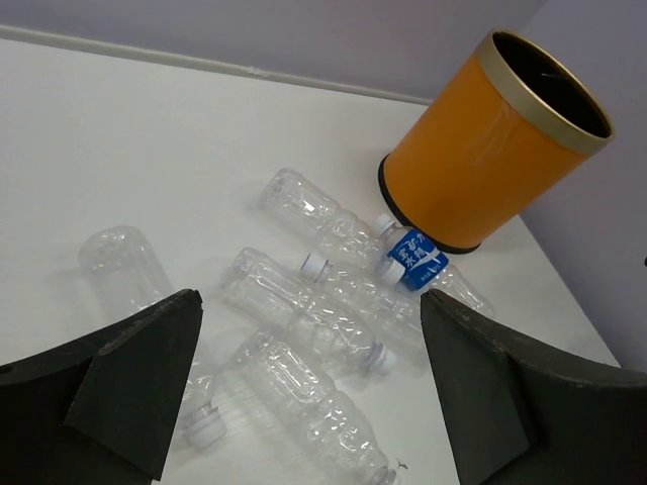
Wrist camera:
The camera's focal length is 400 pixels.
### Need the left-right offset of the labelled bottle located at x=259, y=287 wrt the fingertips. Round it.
That's 6 cm to the left.

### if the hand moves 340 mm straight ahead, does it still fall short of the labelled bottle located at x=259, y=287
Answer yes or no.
No.

